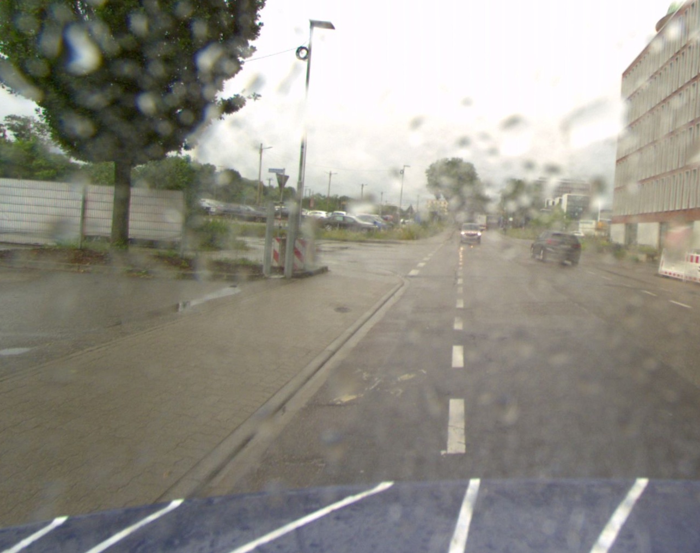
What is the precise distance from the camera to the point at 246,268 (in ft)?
43.9

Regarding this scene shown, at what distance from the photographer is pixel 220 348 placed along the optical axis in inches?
253

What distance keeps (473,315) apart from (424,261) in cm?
1249

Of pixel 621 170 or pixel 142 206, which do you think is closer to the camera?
pixel 142 206

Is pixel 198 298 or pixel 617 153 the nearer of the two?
pixel 198 298

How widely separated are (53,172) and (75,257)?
2747cm

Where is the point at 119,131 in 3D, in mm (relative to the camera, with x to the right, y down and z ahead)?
(-4524, -3076, 11618)

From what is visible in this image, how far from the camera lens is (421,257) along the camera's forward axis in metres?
22.8

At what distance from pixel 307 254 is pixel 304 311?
169 inches

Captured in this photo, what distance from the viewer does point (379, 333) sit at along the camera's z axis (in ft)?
25.6

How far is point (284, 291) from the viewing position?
10813mm

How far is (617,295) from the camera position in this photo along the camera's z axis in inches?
445

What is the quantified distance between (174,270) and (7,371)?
654cm

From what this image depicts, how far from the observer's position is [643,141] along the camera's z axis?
42786 mm

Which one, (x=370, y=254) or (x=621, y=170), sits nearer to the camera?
(x=370, y=254)

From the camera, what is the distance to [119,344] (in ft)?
21.1

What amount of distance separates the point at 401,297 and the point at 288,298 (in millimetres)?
2766

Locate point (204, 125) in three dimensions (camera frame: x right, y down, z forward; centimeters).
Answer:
(-297, -332, 1170)

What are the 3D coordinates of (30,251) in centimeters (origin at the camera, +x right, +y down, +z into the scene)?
(-774, -75, 1517)

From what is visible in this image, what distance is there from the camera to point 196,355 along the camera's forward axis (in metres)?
6.14

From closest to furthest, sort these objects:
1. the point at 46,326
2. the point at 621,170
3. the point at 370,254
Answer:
the point at 46,326 < the point at 370,254 < the point at 621,170

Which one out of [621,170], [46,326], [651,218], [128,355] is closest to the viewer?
[128,355]

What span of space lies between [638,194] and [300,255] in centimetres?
4367
